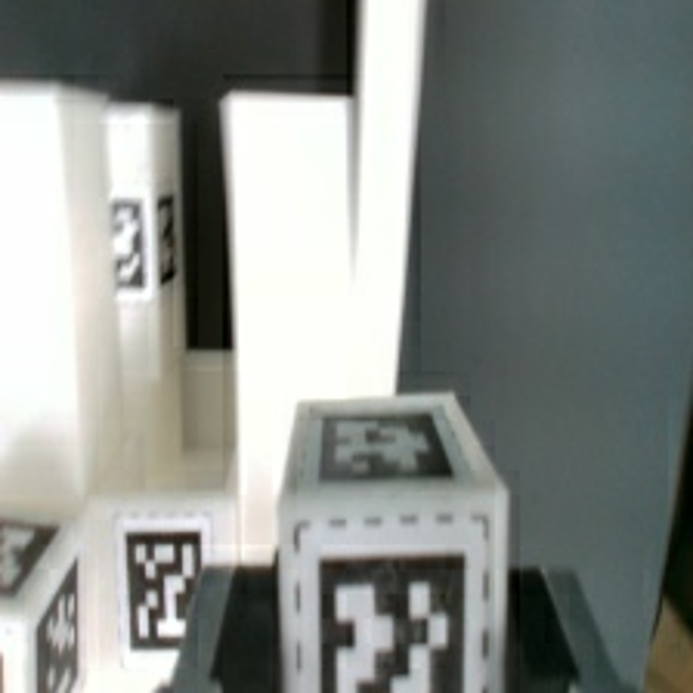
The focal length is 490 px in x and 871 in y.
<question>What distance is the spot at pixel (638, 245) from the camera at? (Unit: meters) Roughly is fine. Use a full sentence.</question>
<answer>The z-distance from the camera to the spot at pixel (638, 245) is 0.23 m.</answer>
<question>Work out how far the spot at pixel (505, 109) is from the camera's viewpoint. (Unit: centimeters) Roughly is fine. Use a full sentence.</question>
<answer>The range from the camera to the spot at pixel (505, 109) is 22 cm.</answer>
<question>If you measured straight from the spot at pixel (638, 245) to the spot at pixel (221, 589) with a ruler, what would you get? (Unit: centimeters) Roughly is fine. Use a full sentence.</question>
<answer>The segment joining the spot at pixel (638, 245) and the spot at pixel (221, 589) has a length of 23 cm.</answer>
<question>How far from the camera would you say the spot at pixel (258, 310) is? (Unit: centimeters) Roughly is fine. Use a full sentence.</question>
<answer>In camera coordinates, the spot at pixel (258, 310) has a depth of 13 cm.</answer>
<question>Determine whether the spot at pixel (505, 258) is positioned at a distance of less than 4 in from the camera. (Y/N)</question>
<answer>N</answer>
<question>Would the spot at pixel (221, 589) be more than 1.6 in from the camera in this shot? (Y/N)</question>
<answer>Y</answer>
